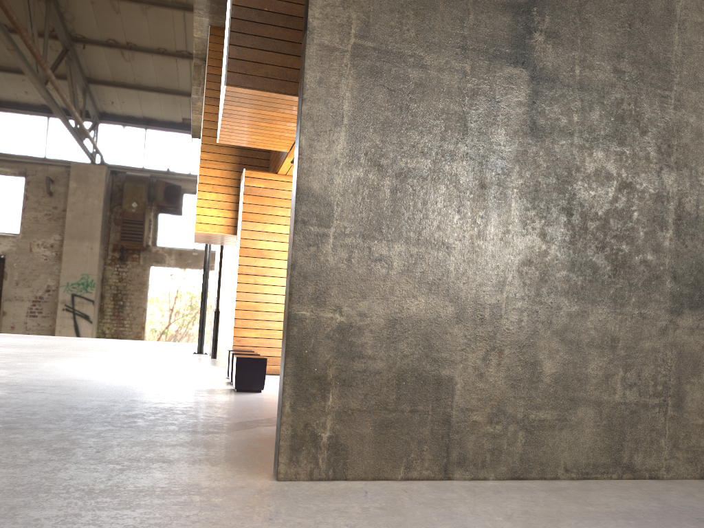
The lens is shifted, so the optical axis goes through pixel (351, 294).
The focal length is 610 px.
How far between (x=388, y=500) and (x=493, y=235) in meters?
1.53

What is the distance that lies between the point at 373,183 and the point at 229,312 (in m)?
10.4

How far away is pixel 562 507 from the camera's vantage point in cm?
290

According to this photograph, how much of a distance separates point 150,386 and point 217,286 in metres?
5.72

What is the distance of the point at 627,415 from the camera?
357 cm

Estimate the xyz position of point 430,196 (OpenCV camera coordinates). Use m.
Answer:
(0.43, -0.53, 3.31)

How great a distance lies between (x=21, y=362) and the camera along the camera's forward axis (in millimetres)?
8768

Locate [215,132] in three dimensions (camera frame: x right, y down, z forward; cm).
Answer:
(-230, -273, 1026)

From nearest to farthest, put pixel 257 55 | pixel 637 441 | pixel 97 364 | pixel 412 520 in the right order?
pixel 412 520 → pixel 637 441 → pixel 257 55 → pixel 97 364

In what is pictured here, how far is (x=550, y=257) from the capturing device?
3484mm

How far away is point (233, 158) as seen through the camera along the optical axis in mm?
10322

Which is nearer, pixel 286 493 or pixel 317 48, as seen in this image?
pixel 286 493

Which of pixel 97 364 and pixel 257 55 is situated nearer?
pixel 257 55

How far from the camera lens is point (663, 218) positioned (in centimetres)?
369

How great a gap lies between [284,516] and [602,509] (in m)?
1.52

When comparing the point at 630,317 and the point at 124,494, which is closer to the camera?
the point at 124,494

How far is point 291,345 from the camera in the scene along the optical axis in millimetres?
3091

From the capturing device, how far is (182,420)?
4.68 m

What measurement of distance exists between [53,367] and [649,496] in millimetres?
7636

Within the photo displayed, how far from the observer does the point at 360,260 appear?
3.20m

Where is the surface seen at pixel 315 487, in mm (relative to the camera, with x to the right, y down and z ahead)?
(-180, 945, 2986)

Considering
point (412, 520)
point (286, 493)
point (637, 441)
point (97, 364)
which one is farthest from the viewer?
point (97, 364)

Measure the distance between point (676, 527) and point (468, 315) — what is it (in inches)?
54.2
